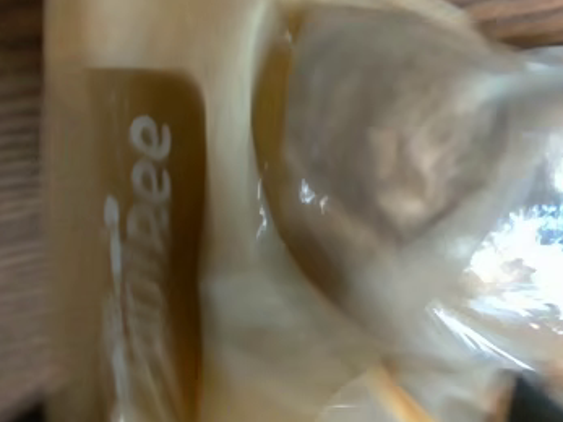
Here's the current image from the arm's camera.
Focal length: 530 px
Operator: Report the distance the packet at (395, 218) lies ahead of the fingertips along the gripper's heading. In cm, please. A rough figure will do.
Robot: About 5cm.
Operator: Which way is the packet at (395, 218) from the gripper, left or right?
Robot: Right.
